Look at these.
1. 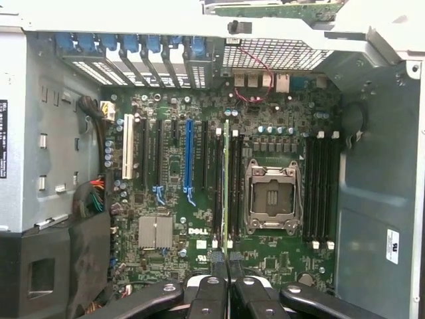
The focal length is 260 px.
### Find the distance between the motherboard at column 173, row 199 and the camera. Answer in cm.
35.9 cm

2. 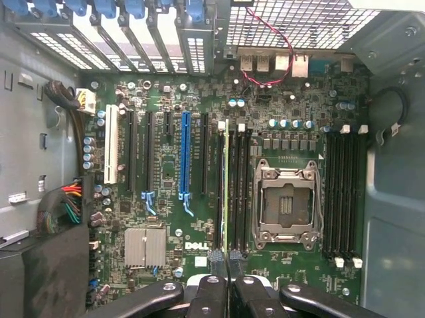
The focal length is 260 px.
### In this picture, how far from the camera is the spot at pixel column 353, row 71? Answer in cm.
29.5 cm

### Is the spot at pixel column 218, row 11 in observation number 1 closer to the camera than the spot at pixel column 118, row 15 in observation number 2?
No

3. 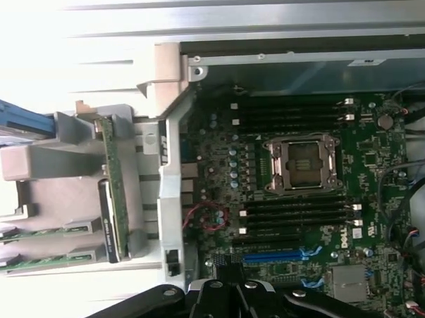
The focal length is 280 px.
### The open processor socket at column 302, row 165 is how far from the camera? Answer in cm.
36.0 cm

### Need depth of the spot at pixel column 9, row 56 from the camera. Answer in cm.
37.9 cm

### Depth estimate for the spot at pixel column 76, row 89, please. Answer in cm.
37.8 cm

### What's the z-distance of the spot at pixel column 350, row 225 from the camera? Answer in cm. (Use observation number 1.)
32.8 cm

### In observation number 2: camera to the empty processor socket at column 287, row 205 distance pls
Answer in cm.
29.5 cm

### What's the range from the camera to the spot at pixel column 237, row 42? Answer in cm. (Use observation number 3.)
21.5 cm

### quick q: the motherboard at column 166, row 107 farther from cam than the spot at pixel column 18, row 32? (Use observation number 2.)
Yes

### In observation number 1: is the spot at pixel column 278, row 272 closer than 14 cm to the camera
No

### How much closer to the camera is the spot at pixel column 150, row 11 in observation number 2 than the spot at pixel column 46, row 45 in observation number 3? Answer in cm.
19.7 cm

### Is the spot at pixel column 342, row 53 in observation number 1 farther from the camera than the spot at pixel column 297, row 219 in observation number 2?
No

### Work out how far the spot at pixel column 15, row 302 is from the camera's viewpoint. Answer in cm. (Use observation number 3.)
36.7 cm

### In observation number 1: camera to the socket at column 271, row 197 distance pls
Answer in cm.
35.7 cm

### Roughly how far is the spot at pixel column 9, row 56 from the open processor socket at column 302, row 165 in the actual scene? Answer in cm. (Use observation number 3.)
42.4 cm

